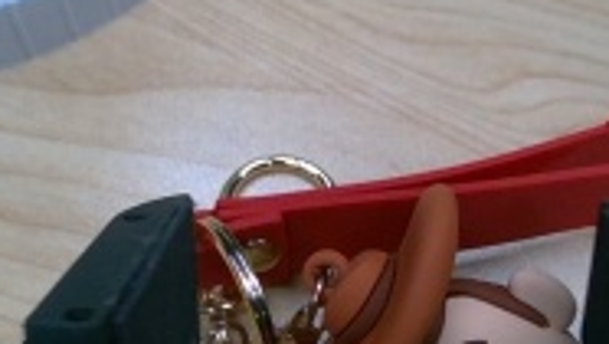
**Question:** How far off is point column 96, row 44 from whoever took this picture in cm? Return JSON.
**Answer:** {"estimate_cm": 15.8}

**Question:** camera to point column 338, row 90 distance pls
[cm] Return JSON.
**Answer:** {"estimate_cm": 15.3}

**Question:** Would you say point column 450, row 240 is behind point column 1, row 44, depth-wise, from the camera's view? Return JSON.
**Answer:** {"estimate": false}

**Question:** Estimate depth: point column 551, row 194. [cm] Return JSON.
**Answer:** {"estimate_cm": 11.9}

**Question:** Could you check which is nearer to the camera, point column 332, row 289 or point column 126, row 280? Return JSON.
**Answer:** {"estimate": "point column 126, row 280"}

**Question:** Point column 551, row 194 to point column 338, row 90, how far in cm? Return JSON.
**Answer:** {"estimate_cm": 5.3}

